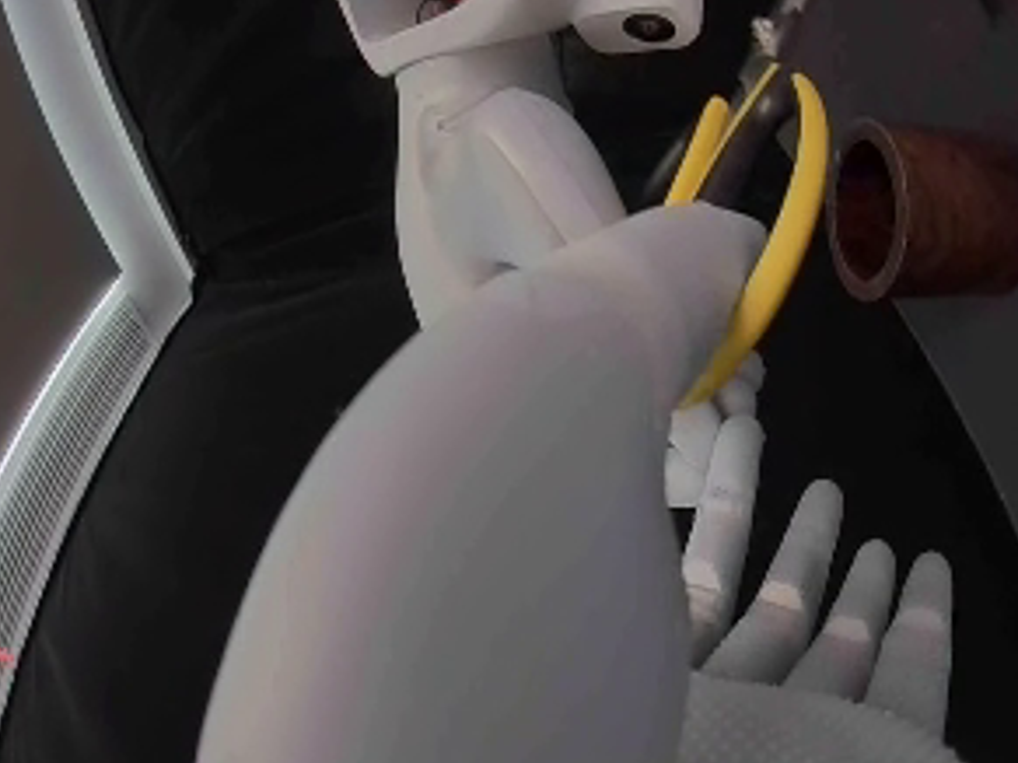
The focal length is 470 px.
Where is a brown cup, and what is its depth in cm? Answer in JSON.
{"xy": [907, 208], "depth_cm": 18.8}
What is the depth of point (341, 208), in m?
1.135
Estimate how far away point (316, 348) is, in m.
0.953
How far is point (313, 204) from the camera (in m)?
1.124
